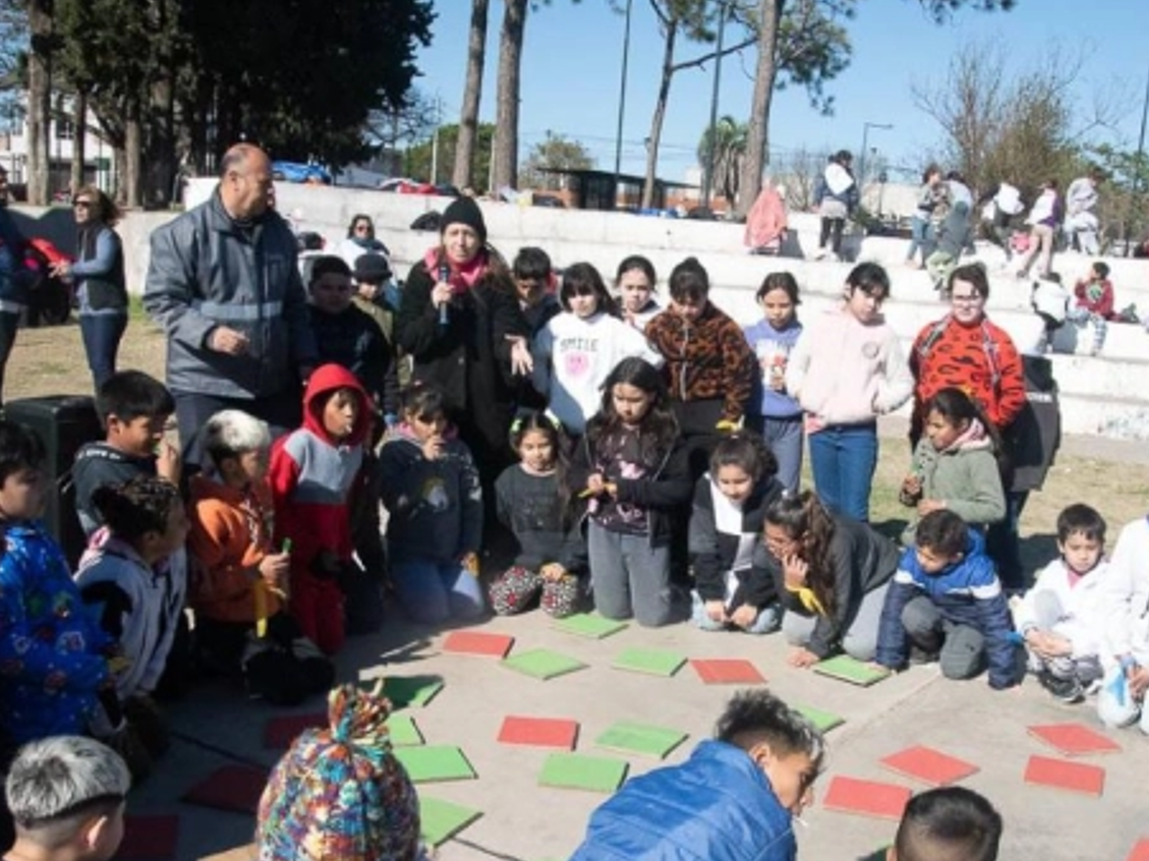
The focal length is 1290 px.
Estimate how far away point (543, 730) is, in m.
4.758
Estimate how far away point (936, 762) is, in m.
4.754
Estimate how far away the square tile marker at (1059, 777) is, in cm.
475.0
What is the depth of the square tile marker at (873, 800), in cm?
444.5
